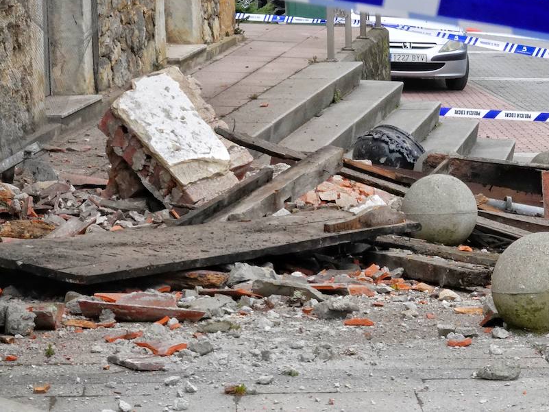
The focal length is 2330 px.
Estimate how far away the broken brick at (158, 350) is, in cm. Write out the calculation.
Opposite edges: (135, 344), (187, 346)
Real span: about 24.5 cm
Span in the image = sqrt((187 - 135)^2 + (346 - 344)^2) = 52 px
Distance from the camera = focal length * real span / span in the image = 2330 * 24.5 / 52 = 1097.8 cm
